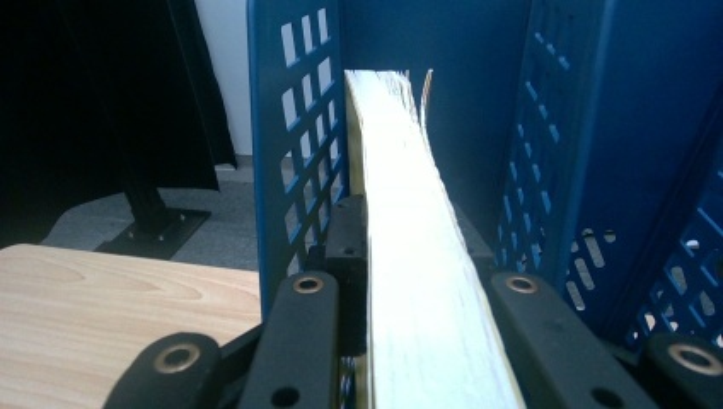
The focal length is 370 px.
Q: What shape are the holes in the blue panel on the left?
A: They are slanted, four-sided slots, like leaning rectangles.
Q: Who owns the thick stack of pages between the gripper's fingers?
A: I can't tell from the photo who owns it.
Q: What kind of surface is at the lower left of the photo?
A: A light wood-look tabletop
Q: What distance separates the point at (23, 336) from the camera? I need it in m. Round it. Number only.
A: 0.34
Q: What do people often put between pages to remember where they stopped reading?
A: A bookmark
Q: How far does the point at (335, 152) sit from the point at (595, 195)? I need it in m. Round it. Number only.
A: 0.14
